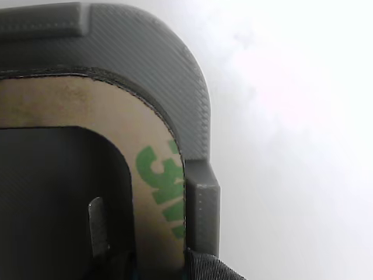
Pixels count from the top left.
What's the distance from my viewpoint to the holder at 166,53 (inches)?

6 in

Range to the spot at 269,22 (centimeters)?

19 cm

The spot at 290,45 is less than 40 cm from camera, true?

yes

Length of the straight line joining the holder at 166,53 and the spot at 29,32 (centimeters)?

4 cm

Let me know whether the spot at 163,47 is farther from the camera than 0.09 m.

yes

